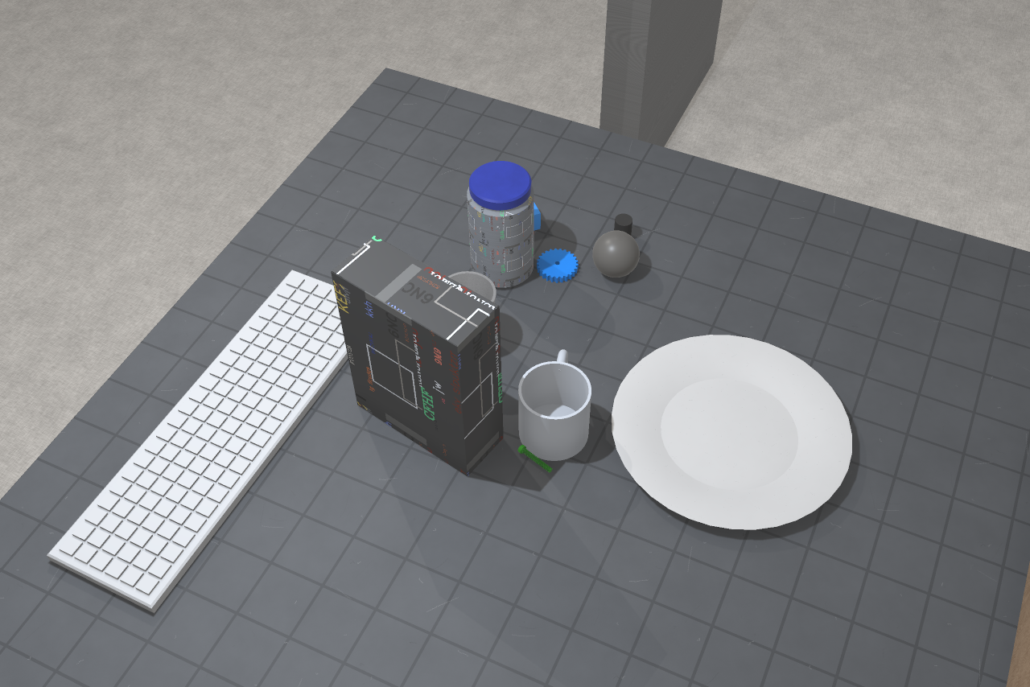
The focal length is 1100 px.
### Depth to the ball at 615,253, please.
129 centimeters

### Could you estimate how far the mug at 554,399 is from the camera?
120 centimeters

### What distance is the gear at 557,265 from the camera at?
134 centimeters

